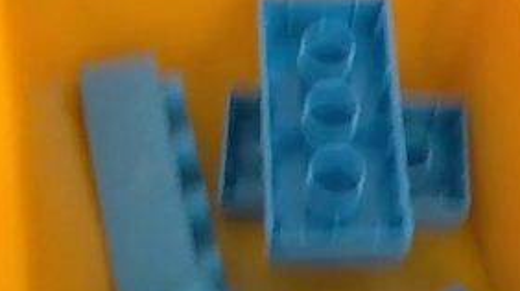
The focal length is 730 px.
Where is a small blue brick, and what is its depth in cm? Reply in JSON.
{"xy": [153, 201], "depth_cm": 16.9}
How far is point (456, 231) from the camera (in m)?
0.201
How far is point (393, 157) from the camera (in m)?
0.161
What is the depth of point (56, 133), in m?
0.151
